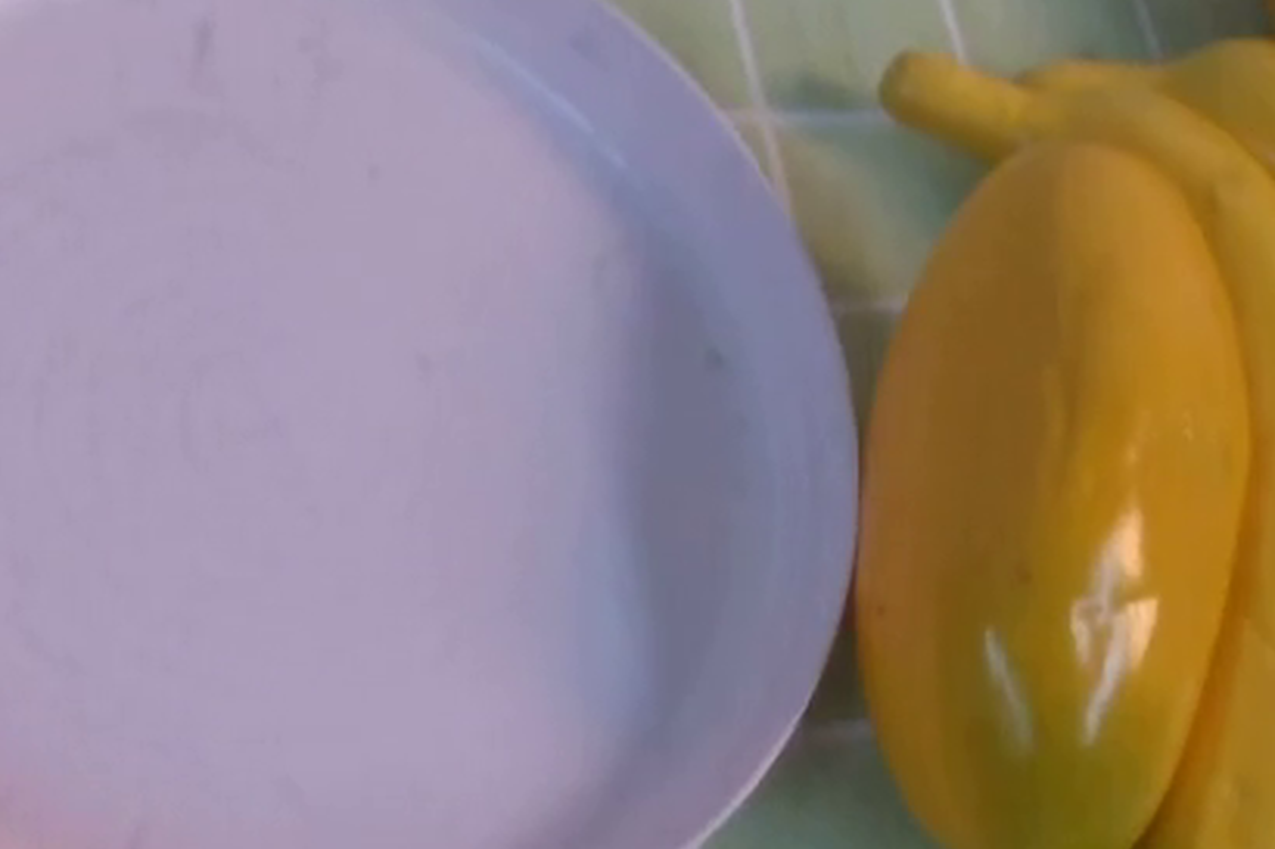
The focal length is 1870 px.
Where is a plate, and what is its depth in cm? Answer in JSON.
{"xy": [241, 455], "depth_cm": 29.8}
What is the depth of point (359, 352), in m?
0.311
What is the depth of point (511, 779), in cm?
29.3
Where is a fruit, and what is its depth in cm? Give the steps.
Position in the image: (1055, 449)
Opposite edges: (866, 489), (1234, 551)
Size in the image = sqrt((1234 - 866)^2 + (551 - 489)^2) = 373 px
Real size: about 5.8 cm
Depth = focal length * real size / size in the image = 1870 * 5.8 / 373 = 29.1 cm
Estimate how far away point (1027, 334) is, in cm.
29.1
